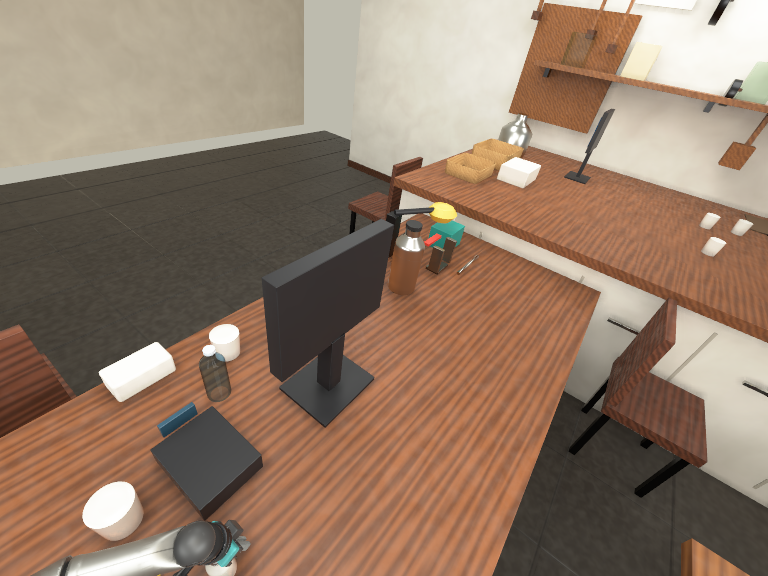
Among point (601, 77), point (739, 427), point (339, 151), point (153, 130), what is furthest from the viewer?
point (339, 151)

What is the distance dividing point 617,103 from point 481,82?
1.33m

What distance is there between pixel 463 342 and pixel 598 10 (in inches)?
128.25

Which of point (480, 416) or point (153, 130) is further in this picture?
point (153, 130)

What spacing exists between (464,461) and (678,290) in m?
1.49

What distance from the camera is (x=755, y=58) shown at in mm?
2588

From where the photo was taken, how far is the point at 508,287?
190.6cm

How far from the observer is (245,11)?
16.368 feet

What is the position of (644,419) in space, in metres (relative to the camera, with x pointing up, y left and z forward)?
(-0.652, -1.292, 1.733)

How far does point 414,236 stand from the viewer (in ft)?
5.10

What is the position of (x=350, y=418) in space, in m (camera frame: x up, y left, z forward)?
(-0.435, 0.112, 1.165)

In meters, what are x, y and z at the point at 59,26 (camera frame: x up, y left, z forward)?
(2.717, 3.372, 3.632)

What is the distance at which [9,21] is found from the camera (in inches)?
132.25

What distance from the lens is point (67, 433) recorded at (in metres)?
1.00

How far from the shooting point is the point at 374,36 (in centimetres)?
423.0

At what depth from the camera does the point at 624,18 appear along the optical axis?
2776 mm

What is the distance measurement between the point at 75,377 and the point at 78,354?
7.23 inches

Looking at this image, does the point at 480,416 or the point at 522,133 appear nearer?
the point at 480,416

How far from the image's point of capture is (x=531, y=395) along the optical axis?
134.7 cm

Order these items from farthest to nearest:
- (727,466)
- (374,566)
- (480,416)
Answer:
(727,466) → (480,416) → (374,566)

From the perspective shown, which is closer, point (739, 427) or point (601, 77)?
point (739, 427)

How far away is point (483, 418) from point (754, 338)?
1507mm

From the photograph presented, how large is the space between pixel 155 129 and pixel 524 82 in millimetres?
4694
